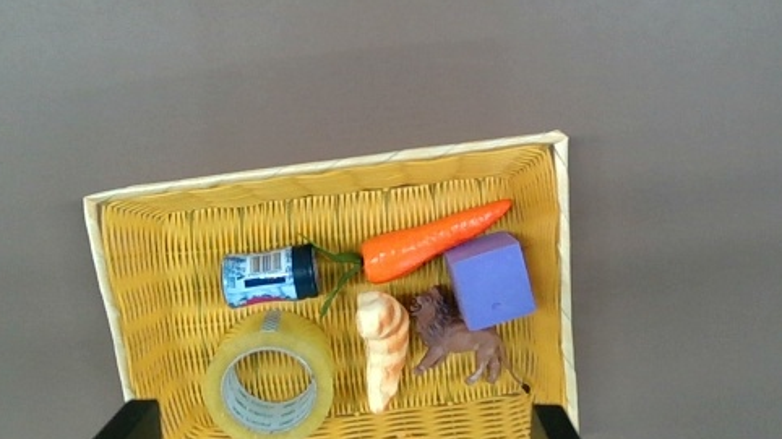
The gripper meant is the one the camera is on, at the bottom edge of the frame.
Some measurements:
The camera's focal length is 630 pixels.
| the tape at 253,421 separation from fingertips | 441 mm |
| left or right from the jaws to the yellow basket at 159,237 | left |
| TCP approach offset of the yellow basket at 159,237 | 397 mm |
